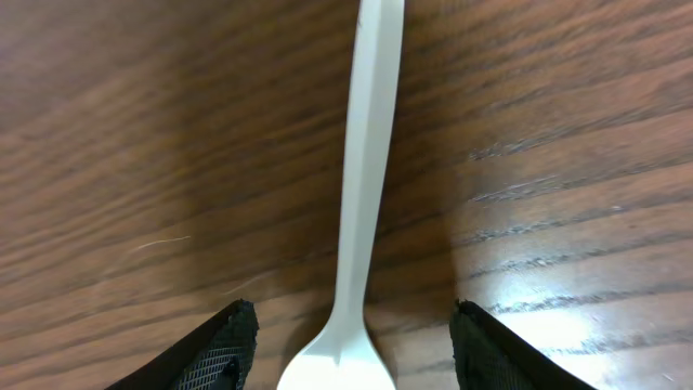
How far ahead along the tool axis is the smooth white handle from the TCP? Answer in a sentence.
Along the gripper's pointing direction, the smooth white handle lies ahead of the fingertips by 1.5 centimetres.
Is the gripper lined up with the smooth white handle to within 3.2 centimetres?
no
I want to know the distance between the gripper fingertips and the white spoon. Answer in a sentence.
The straight-line distance between the gripper tips and the white spoon is 1.8 centimetres.
